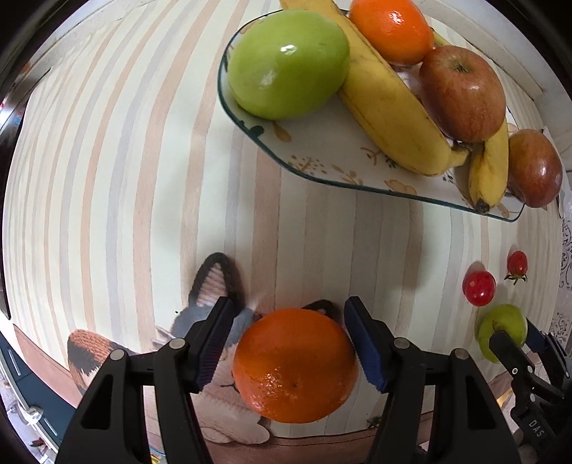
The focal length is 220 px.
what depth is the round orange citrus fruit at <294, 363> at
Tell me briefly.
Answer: Approximately 0.078 meters.
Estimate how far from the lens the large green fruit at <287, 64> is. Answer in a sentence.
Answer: I'd say 0.064 meters.
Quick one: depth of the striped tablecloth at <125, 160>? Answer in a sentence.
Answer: I'd say 0.116 meters.
